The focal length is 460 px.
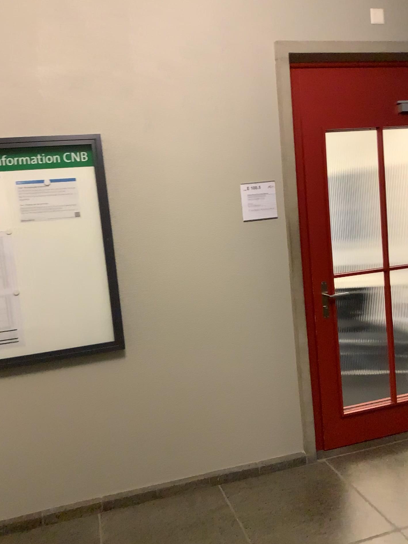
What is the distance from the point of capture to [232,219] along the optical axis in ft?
8.50

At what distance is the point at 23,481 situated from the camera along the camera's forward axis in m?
2.41

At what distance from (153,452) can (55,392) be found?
25.4 inches

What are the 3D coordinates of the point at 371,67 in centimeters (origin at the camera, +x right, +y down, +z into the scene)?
(103, -125, 281)

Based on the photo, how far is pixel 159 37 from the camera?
240 centimetres

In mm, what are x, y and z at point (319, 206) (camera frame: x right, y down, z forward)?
(702, -400, 2793)

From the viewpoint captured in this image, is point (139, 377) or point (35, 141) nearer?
point (35, 141)

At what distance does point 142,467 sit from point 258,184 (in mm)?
1720

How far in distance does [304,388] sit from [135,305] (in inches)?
44.5

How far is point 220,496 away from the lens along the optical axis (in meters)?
2.51

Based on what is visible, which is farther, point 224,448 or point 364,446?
point 364,446

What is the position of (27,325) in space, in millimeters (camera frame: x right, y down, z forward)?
(-901, 272, 2346)

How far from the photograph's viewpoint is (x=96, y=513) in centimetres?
245

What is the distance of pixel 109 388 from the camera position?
8.17 feet

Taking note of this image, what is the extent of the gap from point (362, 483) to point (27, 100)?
8.76 feet

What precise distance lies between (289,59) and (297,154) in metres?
0.54

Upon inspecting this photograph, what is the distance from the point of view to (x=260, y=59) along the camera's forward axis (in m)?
2.55

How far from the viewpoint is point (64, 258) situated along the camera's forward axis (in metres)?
2.37

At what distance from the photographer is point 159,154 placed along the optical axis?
2457 mm

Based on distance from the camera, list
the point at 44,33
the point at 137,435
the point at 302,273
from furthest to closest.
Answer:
the point at 302,273 → the point at 137,435 → the point at 44,33

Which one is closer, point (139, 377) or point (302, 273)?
point (139, 377)

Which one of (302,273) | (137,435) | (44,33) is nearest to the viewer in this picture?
(44,33)

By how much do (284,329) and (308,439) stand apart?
27.2 inches
